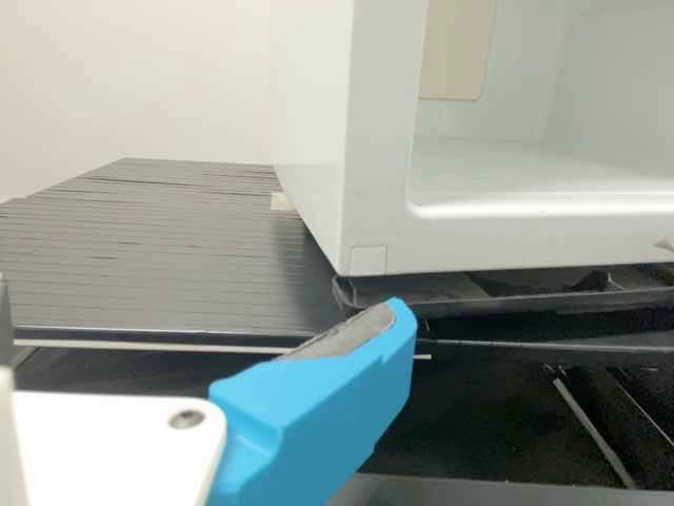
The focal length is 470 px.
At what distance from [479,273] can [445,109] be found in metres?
0.291

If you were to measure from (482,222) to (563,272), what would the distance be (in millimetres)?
66

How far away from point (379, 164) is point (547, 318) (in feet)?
0.489

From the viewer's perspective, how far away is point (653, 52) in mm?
399

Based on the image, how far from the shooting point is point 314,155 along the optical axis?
1.028ft

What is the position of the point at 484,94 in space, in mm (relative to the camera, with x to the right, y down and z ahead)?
(160, -171, 516)

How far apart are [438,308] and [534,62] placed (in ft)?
1.189

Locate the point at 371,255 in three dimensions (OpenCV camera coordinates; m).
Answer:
(0.019, 0.002, 0.265)

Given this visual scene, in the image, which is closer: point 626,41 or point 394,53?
point 394,53

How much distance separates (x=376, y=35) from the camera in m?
0.220

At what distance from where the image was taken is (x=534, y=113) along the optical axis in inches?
20.83

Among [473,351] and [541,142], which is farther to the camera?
[541,142]

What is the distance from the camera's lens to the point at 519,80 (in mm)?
509

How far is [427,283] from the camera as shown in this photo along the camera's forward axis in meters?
0.288

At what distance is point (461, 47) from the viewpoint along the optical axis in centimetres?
48.1

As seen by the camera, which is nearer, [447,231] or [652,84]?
[447,231]

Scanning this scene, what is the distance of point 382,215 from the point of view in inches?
10.15

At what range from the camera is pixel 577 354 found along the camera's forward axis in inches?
11.01

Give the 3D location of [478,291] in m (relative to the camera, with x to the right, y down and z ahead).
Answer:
(0.084, 0.023, 0.282)

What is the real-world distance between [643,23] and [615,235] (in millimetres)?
242

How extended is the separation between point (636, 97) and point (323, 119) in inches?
12.20
